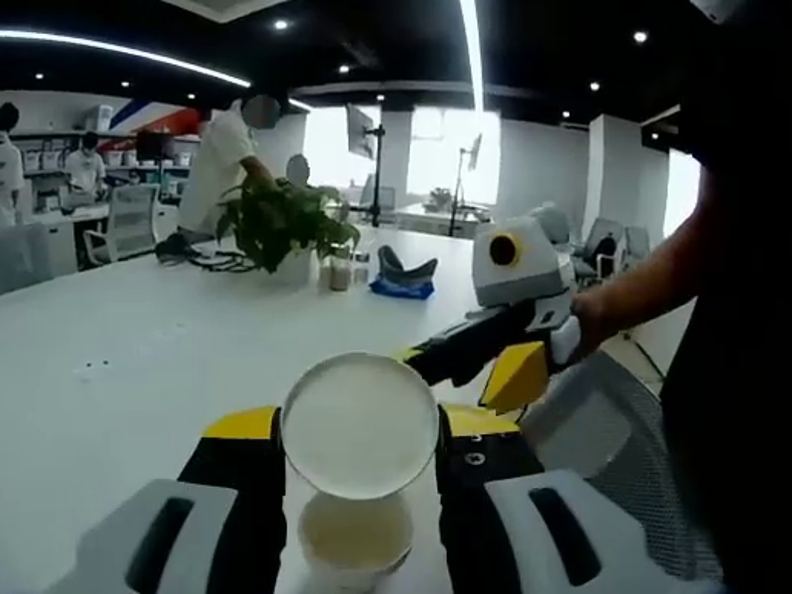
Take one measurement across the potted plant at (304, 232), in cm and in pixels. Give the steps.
Physical size ≈ 38.4 cm
Endpoints: (220, 219), (356, 241)
Size in the image = √((356 − 220)² + (241 − 219)²) = 138 px
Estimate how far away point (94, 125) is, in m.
3.68
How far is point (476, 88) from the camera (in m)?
3.93
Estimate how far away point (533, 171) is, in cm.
498.9
